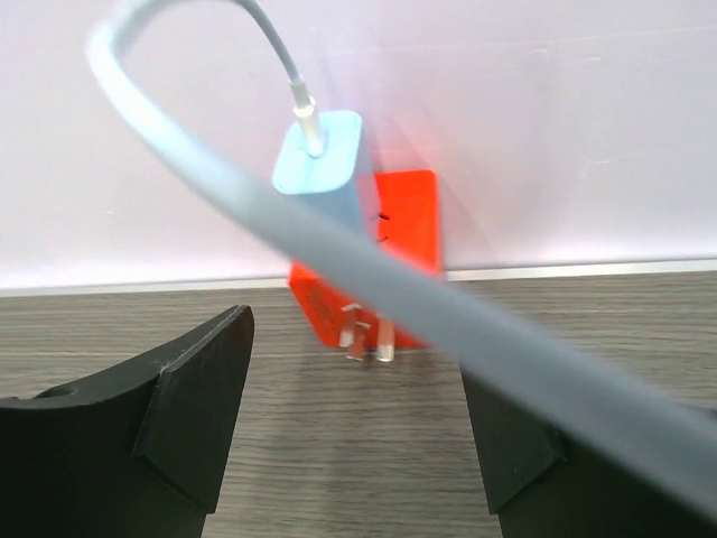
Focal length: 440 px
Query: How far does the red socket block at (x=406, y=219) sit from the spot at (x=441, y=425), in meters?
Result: 0.085 meters
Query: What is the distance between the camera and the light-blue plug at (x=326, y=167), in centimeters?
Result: 13.2 centimeters
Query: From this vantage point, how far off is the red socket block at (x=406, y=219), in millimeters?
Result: 171 millimeters
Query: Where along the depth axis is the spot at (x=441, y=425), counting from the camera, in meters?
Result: 0.179 meters
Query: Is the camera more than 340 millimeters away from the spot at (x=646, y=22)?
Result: no
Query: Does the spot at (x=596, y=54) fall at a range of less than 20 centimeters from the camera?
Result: yes
